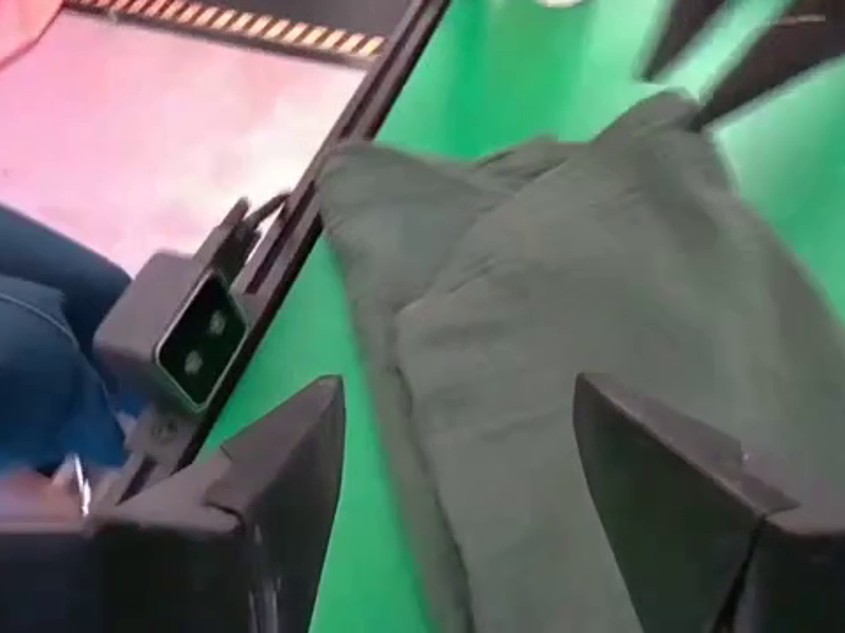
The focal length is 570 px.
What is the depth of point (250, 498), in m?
0.062
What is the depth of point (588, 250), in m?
0.273
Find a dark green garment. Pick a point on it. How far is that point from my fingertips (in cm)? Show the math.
Where the fingertips would meet: pixel (459, 416), depth: about 10.9 cm
Dark green garment: pixel (557, 261), depth: about 26.9 cm
Forward = object depth - fingertip depth = 26.9 - 10.9 = 16.0 cm
Right of the fingertips: about 6.2 cm
Down from the fingertips: about -4.6 cm
Distance = sqrt(forward^2 + right^2 + down^2) = sqrt(16.0^2 + 6.2^2 + (-4.6)^2) = 17.8 cm
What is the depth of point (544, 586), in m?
0.199
